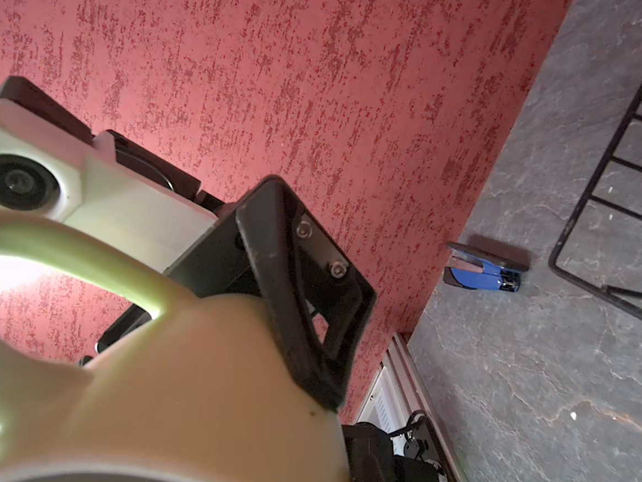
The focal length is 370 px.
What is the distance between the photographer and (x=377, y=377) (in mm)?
757

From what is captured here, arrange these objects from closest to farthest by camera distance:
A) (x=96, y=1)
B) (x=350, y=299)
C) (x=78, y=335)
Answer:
(x=350, y=299) → (x=96, y=1) → (x=78, y=335)

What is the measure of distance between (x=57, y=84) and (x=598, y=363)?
0.775 metres

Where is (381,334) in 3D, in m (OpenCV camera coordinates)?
(0.126, 0.181, 0.749)

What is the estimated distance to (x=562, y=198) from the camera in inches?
16.93

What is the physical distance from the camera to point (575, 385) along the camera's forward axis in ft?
1.087

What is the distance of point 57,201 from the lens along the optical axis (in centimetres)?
14.1

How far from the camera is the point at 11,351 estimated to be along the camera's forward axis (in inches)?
2.74

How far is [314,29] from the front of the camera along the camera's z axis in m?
0.592

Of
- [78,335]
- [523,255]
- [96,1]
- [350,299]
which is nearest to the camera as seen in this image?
[350,299]

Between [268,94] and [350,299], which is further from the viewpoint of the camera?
[268,94]

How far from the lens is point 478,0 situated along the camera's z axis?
0.593 m

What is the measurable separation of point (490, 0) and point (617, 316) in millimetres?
496

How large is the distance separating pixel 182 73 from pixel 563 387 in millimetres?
635

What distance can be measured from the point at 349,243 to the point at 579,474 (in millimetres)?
462

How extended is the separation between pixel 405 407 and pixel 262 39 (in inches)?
23.53

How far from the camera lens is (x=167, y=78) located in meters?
0.600

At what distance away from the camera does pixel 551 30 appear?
2.000 ft

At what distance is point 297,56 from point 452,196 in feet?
1.132

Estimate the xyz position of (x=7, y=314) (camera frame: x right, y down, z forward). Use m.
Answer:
(-0.573, 0.128, 0.695)

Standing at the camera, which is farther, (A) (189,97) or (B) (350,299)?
(A) (189,97)

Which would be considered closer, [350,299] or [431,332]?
[350,299]

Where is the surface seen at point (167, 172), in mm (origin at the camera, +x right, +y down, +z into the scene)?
(-90, -37, 225)
